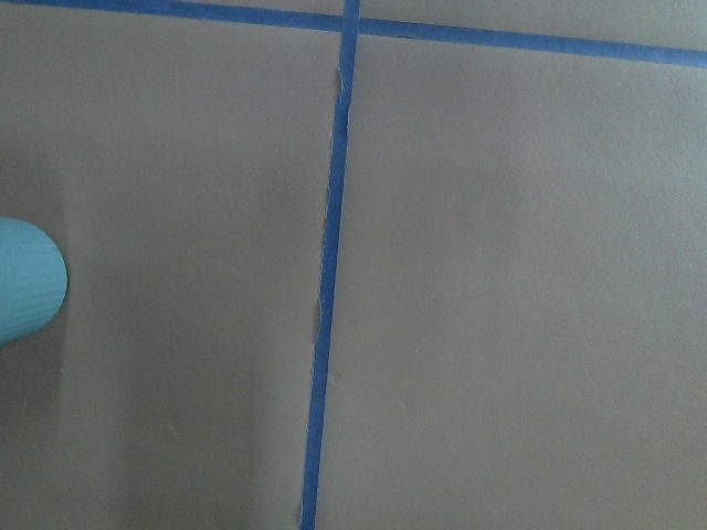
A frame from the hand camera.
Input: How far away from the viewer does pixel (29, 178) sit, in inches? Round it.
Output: 13
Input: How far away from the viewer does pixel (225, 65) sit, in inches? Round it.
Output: 13
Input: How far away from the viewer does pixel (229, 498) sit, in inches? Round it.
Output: 13
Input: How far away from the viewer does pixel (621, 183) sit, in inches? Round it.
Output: 13
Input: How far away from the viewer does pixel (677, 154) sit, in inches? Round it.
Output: 13
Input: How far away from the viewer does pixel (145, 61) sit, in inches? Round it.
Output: 13
